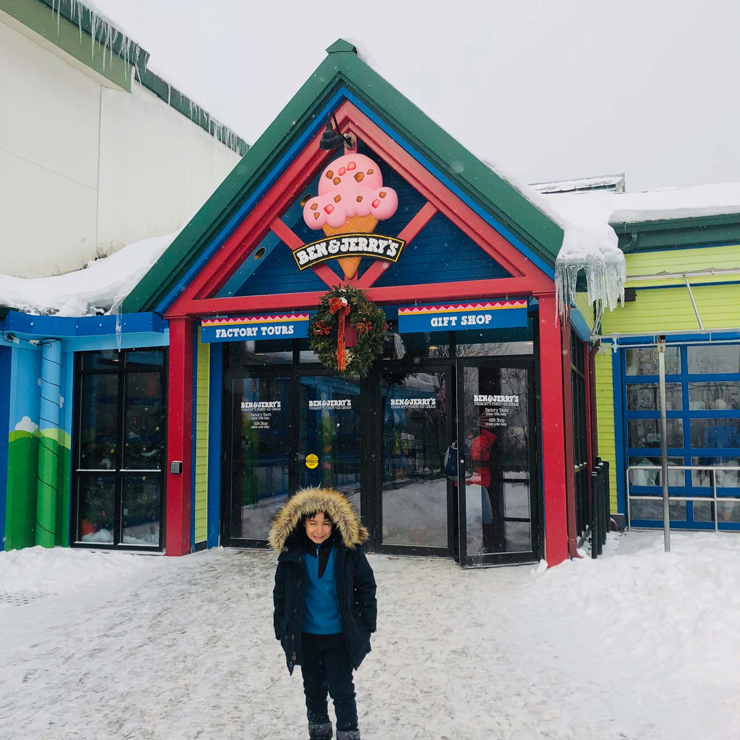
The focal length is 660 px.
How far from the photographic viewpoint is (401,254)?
26.7ft

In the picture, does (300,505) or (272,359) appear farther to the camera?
(272,359)

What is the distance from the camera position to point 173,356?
8594mm

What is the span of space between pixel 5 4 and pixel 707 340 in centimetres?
1131

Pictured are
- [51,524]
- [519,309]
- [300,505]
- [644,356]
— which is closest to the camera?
[300,505]

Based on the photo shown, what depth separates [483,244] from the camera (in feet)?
24.8

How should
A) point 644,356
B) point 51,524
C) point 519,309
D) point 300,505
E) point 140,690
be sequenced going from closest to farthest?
point 300,505, point 140,690, point 519,309, point 51,524, point 644,356

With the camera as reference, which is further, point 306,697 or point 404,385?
point 404,385

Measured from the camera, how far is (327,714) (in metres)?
3.45

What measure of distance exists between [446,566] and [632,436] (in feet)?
15.3

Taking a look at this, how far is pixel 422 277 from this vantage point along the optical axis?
805 centimetres

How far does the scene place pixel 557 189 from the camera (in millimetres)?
16016

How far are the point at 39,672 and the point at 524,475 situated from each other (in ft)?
17.2

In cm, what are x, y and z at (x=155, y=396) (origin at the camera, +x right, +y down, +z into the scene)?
(-288, 36, 888)

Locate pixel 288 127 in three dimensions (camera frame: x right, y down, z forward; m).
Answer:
(-0.98, -2.93, 8.00)

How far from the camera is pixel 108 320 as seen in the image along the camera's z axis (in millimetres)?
8500

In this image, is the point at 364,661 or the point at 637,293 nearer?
the point at 364,661

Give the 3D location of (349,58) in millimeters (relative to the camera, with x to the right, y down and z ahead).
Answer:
(-247, -3715, 7918)

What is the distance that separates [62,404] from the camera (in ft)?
29.8

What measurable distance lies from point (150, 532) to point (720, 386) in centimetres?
865

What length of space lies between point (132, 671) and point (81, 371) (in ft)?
18.0

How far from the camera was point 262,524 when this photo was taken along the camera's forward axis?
8.86m

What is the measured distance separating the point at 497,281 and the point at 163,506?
5.11m
